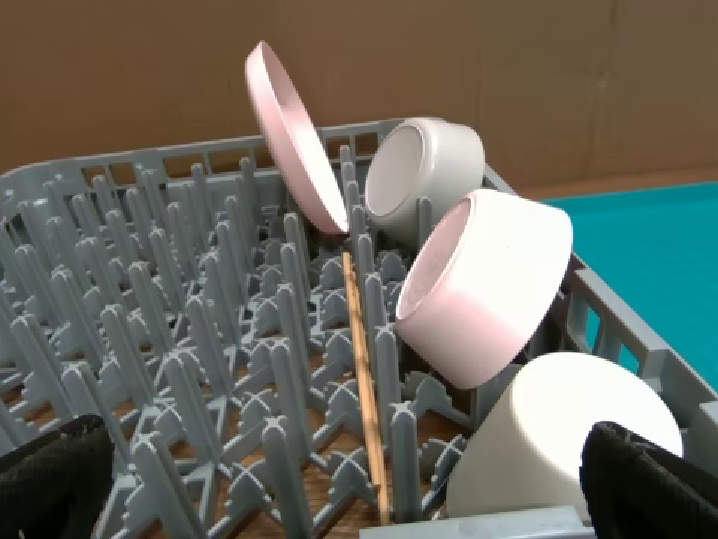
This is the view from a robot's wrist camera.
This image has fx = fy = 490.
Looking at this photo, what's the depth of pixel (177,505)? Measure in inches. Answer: The depth is 8.1 inches.
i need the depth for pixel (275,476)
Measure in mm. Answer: Close to 204 millimeters.
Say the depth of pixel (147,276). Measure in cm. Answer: Estimated at 33.0 centimeters.
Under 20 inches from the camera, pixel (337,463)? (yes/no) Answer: Yes.
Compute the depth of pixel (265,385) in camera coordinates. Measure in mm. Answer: The camera is 331 millimeters from pixel (265,385).
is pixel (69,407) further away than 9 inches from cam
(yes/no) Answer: Yes.
